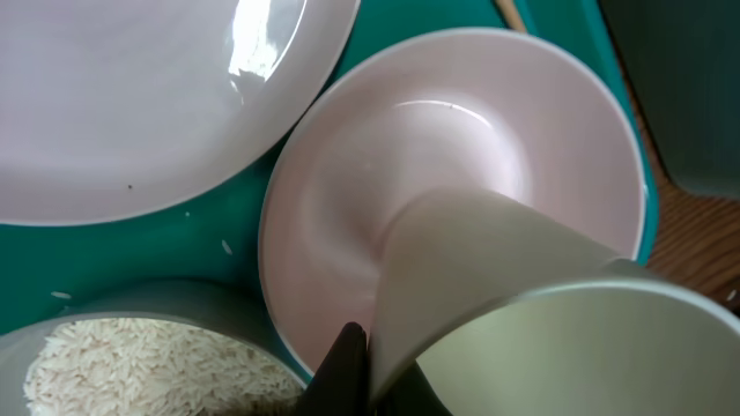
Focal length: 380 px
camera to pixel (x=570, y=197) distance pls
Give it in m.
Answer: 0.137 meters
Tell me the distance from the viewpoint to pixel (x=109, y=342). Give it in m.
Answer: 0.133 meters
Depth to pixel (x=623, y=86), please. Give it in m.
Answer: 0.149 meters
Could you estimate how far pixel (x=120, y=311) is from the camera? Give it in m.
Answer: 0.116 meters
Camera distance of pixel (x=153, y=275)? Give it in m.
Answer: 0.142 meters
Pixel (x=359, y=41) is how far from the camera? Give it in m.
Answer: 0.135 meters
